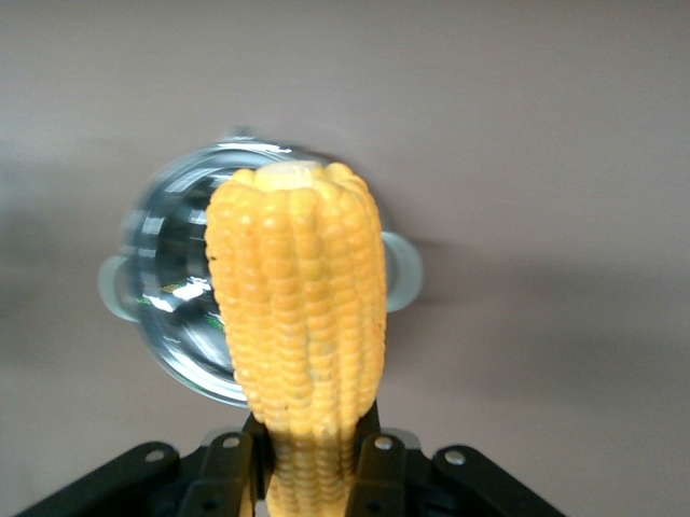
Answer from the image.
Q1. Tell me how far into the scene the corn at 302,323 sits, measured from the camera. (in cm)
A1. about 11.1 cm

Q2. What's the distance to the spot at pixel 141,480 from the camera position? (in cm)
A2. about 10.0 cm

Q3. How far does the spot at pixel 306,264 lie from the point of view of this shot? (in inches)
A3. about 4.1 in

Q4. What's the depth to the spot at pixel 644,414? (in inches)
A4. about 17.1 in

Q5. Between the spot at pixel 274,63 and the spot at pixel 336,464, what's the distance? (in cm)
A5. about 44.5 cm

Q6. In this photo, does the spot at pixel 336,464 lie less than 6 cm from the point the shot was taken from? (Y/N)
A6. N

